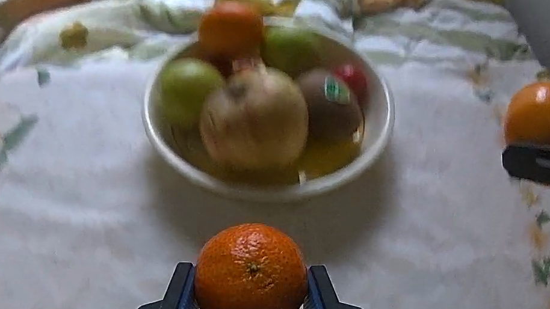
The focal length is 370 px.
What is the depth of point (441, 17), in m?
0.736
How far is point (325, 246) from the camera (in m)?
0.247
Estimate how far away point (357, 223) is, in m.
0.256
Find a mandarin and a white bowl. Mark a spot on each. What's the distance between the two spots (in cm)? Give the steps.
Mandarin: at (249, 272), depth ≈ 10.2 cm
White bowl: at (380, 109), depth ≈ 28.2 cm
Gap across the image ≈ 13.1 cm
Depth gap = 28.2 − 10.2 = 18.0 cm
Total distance = √(gap across the image² + depth gap²) = √(13.1² + 18.0²) = 22.3 cm
